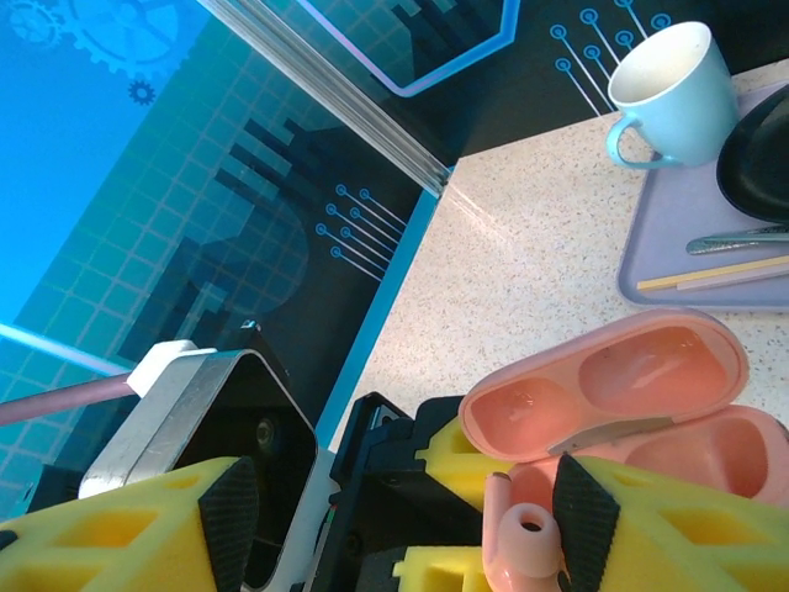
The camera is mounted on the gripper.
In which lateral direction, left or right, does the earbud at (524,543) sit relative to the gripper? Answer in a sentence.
For alignment with the earbud at (524,543), the direction of travel is right.
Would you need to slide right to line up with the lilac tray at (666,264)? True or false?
True.
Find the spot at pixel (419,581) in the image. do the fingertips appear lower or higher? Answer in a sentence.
In the image, the fingertips appear higher than the spot at pixel (419,581).
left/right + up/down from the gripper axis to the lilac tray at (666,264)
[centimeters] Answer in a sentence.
In the end effector's frame, pointing the fingers straight at the lilac tray at (666,264) calls for a shift of 24 cm to the right and 9 cm down.
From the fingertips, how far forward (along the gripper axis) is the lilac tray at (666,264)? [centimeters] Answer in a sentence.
The gripper's remaining advance to be level with the lilac tray at (666,264) is 33 cm.
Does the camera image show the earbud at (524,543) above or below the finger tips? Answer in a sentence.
In the camera image, the earbud at (524,543) is below the finger tips.
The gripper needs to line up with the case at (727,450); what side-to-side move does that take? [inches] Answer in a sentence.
The left/right gap between the gripper fingers and the case at (727,450) measures 2 in to the right.
